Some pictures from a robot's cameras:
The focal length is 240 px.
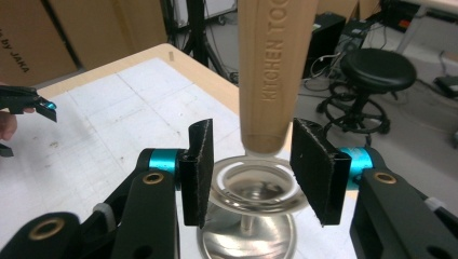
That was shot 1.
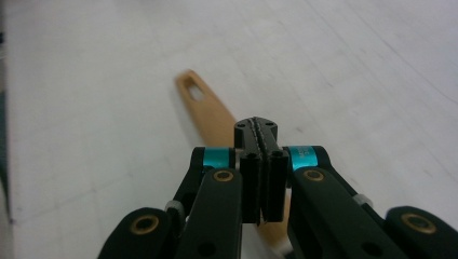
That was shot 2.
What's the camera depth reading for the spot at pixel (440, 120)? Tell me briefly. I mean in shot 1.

It's 4.8 feet away.

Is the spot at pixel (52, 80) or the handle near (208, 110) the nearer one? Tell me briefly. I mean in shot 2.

Closer: the handle near (208, 110)

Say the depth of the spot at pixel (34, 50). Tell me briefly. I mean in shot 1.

5.2 feet from the camera.

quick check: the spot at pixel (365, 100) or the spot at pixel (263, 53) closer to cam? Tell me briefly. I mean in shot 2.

The nearer one is the spot at pixel (365, 100).

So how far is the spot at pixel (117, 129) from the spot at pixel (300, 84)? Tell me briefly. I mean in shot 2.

About 0.4 feet apart.

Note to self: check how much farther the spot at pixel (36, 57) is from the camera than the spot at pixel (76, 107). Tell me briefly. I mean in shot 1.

By about 3.5 feet.

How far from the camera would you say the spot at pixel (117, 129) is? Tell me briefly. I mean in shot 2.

0.5 feet from the camera.

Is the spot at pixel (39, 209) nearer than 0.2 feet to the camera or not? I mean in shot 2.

No.

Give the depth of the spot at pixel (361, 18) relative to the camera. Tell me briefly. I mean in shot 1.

Approximately 7.1 feet.

